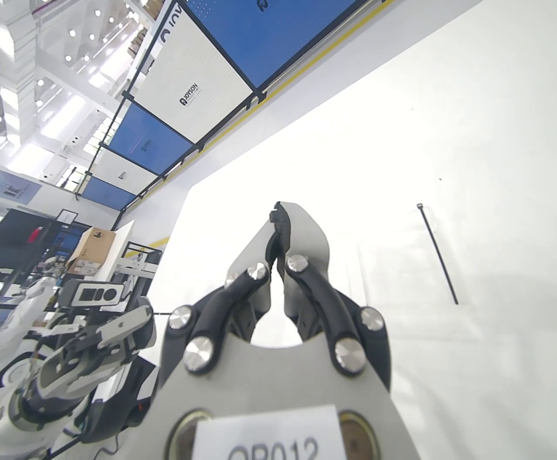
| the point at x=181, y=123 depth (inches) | 111.5 |
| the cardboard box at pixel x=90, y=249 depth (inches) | 57.4 |
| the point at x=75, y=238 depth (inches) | 147.9 |
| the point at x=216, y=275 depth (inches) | 17.6 |
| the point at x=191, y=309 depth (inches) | 2.7 |
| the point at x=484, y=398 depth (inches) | 5.9 |
